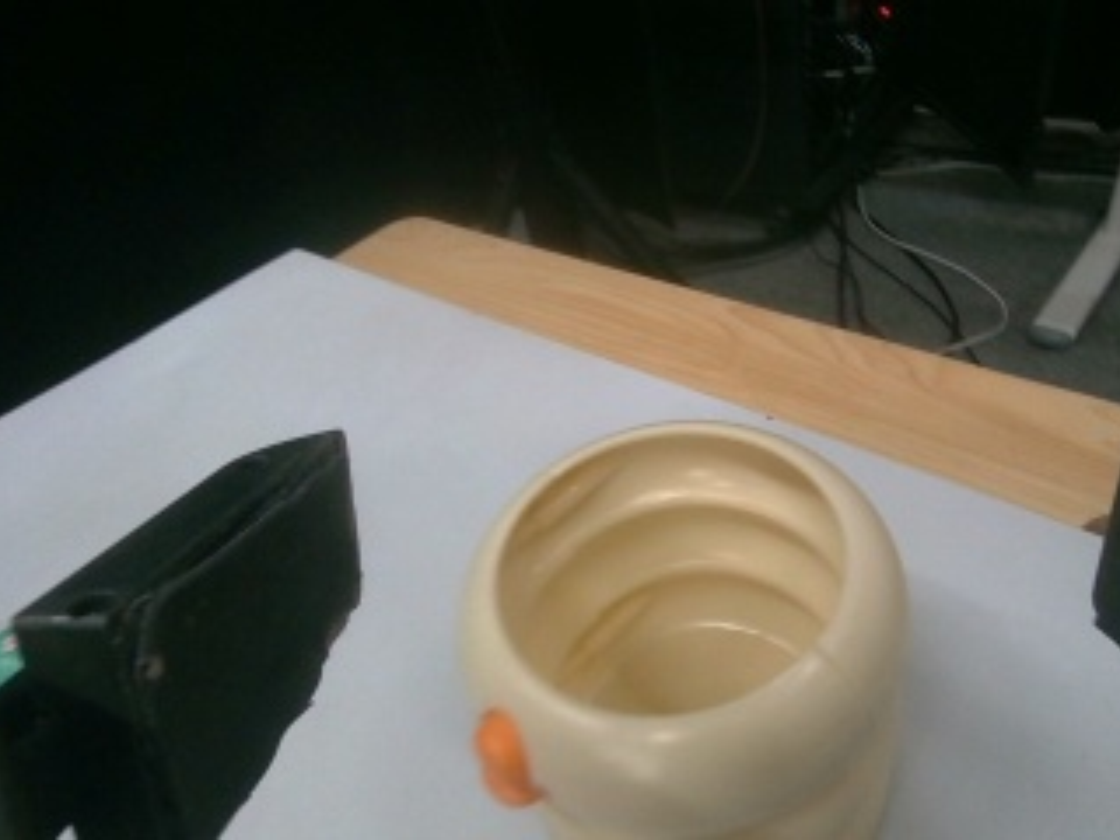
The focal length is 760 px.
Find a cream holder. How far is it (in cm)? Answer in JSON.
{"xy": [687, 600], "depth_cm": 23.1}
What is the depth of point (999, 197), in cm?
166.9
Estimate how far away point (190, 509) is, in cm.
7.0
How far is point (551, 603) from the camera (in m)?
0.199
